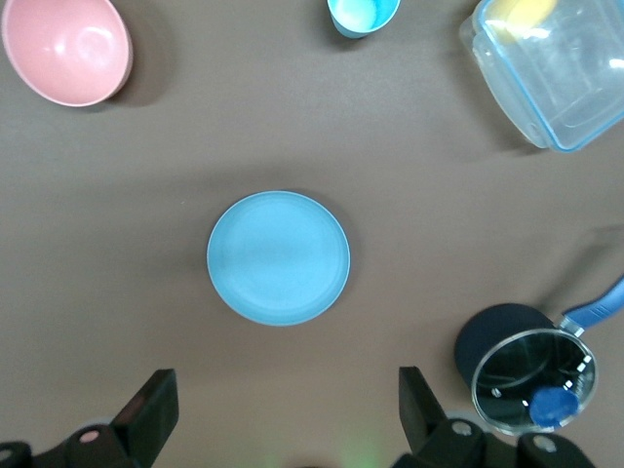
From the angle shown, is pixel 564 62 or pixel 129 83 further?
pixel 129 83

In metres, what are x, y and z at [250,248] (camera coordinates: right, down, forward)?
(-0.093, 0.018, 0.544)

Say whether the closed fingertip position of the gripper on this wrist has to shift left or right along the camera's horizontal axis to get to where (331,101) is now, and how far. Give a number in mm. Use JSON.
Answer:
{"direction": "right", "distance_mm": 34}

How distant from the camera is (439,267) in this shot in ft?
1.820

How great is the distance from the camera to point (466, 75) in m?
0.480

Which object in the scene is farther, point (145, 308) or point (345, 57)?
point (145, 308)

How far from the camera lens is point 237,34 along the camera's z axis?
0.467 metres

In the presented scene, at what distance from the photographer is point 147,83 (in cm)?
48.4

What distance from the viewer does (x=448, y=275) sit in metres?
0.558

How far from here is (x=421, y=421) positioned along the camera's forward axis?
0.116 m

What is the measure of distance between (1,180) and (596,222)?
840 millimetres

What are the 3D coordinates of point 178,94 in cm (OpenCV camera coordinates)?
(-17.6, -18.4, 48.7)

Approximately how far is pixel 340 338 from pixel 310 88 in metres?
0.369

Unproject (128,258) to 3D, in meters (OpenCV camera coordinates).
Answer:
(-0.274, 0.034, 0.552)

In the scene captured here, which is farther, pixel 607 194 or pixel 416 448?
pixel 607 194

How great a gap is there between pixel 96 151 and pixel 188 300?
0.807ft

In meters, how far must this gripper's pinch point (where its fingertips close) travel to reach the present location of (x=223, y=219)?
0.387

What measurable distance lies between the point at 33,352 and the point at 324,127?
0.576 meters

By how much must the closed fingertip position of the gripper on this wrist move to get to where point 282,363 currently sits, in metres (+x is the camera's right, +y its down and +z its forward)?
(-0.041, 0.144, 0.438)

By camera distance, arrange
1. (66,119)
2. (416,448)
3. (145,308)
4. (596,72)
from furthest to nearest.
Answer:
(145,308)
(66,119)
(596,72)
(416,448)

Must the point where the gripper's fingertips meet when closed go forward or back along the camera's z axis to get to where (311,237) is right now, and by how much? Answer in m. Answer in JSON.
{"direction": "forward", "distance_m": 0.375}

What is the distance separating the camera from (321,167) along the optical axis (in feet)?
1.686

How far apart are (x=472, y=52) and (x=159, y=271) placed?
521mm

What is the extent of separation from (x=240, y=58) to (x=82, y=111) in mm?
222

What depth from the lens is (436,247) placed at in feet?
1.791

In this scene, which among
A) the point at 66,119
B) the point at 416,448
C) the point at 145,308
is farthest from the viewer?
the point at 145,308

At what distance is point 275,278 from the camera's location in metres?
0.556
